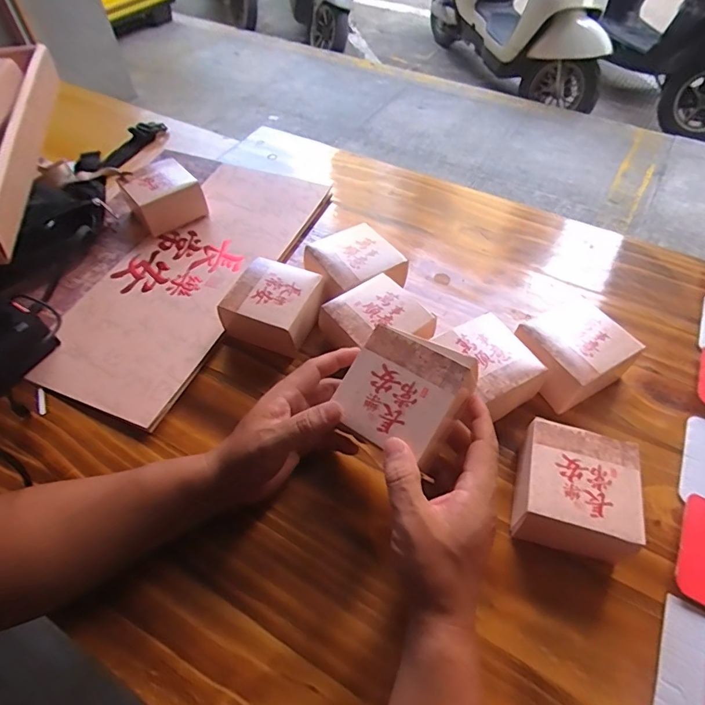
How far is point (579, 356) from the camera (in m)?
0.439
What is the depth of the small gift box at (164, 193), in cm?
61.9
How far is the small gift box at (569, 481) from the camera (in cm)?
38.3
